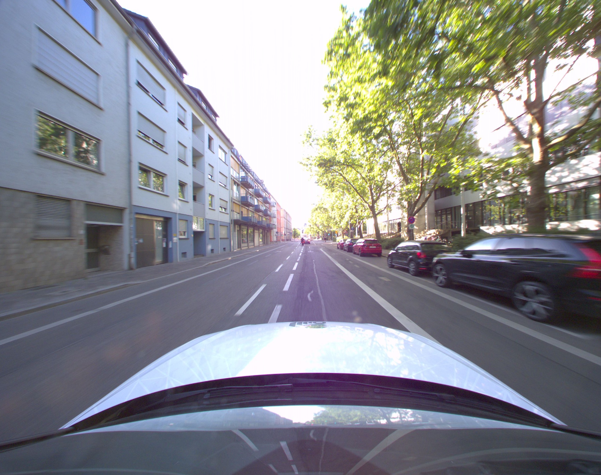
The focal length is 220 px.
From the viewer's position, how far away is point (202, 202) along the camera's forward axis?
790 inches

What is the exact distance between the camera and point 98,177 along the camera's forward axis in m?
9.83

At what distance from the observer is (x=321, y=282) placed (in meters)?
7.76

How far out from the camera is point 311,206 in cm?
6239

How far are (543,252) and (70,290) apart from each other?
1221cm

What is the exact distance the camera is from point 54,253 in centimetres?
807

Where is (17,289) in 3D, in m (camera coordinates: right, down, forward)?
(-8.93, 1.63, 6.98)

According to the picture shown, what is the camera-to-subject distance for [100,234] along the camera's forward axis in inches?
444

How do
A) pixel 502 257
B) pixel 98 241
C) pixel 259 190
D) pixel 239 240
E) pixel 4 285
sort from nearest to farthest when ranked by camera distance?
1. pixel 502 257
2. pixel 4 285
3. pixel 98 241
4. pixel 239 240
5. pixel 259 190

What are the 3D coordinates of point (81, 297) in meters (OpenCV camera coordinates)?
(-6.60, 1.78, 6.64)

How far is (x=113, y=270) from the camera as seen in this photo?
11.3 metres

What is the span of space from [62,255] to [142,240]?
4529 millimetres

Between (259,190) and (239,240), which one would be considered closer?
(239,240)

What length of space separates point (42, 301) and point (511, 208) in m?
16.3

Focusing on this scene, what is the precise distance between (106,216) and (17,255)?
3.70 metres

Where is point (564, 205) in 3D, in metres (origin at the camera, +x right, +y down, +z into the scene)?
(21.75, -2.51, 18.83)

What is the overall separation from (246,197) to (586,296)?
30823 millimetres

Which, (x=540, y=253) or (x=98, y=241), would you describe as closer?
(x=540, y=253)

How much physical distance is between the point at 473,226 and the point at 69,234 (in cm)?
3713

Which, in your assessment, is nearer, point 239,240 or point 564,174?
point 564,174

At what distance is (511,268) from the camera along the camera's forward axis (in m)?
4.70

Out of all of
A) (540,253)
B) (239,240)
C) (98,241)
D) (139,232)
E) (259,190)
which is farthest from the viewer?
(259,190)

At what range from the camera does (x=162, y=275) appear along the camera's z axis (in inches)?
427
